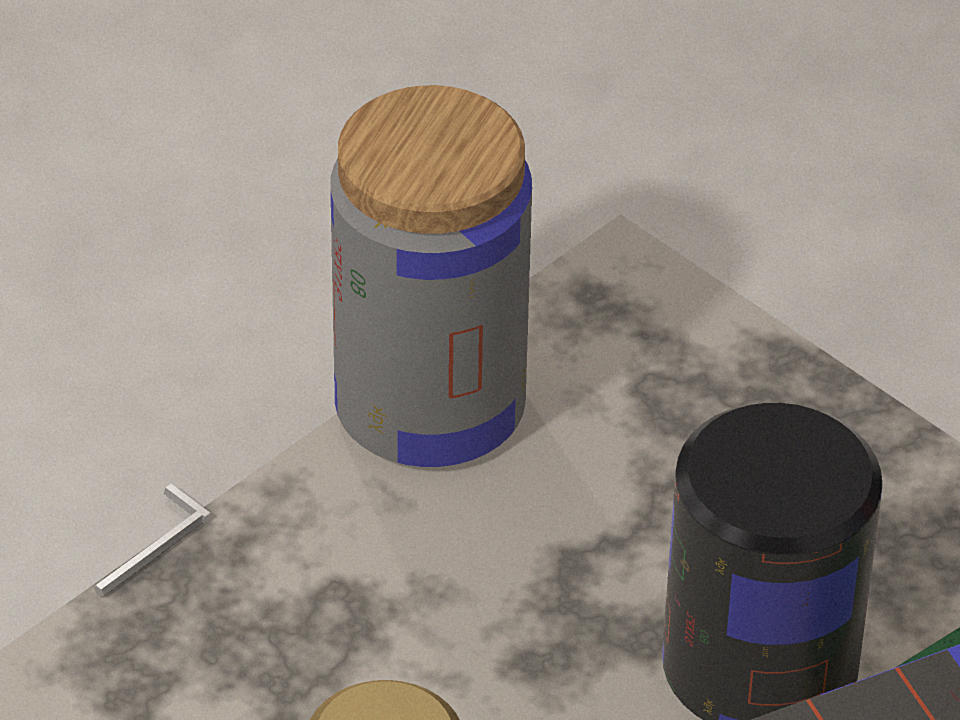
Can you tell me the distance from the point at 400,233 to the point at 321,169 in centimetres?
21.8

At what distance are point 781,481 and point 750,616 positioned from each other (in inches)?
1.97

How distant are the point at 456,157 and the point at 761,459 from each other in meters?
0.168

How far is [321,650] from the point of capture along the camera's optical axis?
145.5 cm

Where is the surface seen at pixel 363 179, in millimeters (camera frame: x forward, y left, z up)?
(1429, 43, 67)

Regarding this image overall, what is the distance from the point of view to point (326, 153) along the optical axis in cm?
165.1

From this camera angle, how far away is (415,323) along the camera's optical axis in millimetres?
1457

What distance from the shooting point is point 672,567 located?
1.401 metres

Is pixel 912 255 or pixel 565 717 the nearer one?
pixel 565 717

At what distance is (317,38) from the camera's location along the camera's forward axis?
1.704 m

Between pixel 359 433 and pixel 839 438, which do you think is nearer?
pixel 839 438

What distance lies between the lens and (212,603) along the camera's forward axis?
147.0cm

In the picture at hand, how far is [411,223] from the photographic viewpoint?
1.425 meters

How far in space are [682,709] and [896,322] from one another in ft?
0.748

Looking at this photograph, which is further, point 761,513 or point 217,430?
point 217,430

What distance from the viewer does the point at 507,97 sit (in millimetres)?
1678

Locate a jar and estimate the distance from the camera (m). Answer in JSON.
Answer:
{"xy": [430, 275], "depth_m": 1.439}

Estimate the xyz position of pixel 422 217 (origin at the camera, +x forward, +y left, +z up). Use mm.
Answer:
(1422, 21, 53)
